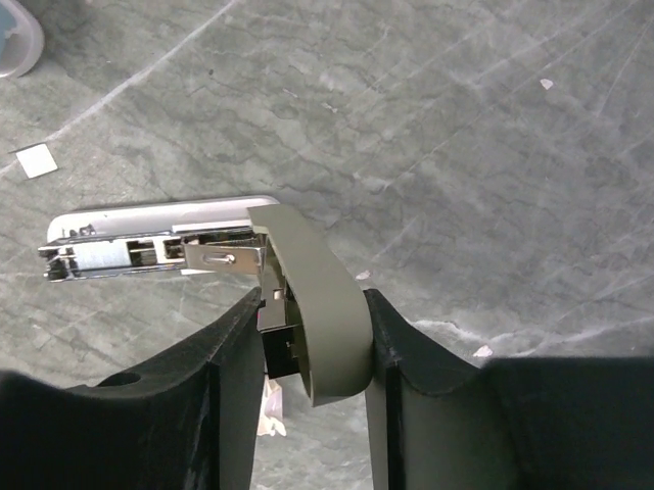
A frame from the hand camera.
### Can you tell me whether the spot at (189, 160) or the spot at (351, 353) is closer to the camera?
spot at (351, 353)

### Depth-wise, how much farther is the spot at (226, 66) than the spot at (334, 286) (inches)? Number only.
2.8

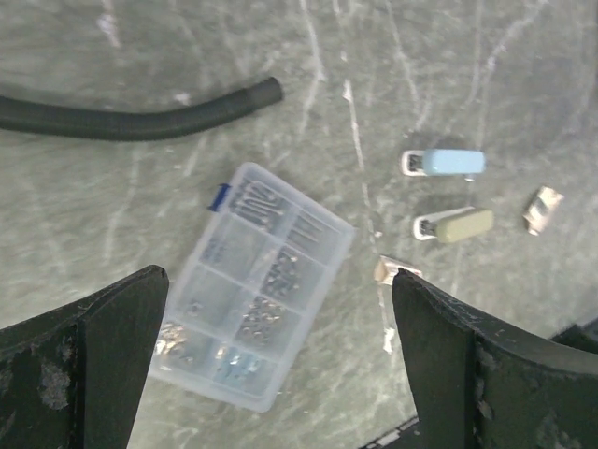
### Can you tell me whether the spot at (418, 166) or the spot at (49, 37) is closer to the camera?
spot at (49, 37)

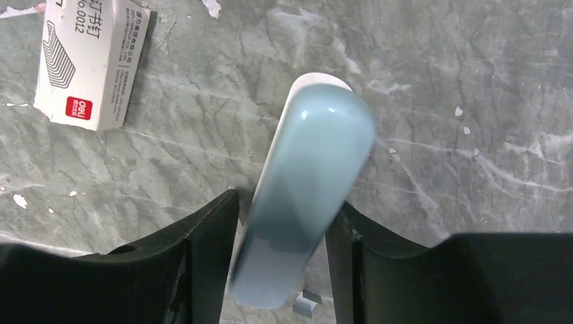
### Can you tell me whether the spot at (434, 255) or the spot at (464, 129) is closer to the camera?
spot at (434, 255)

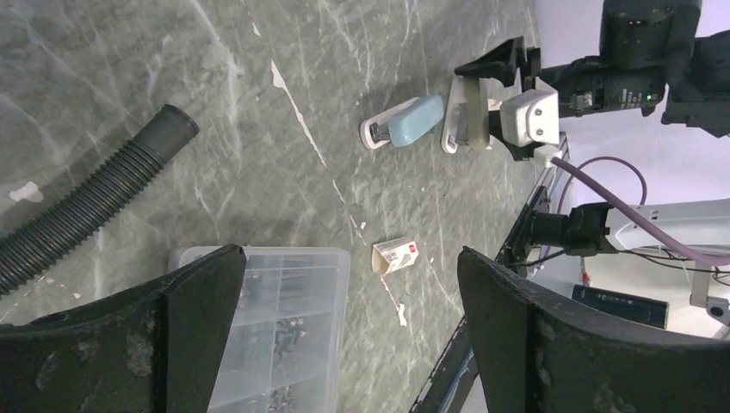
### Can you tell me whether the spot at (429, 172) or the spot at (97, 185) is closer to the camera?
spot at (97, 185)

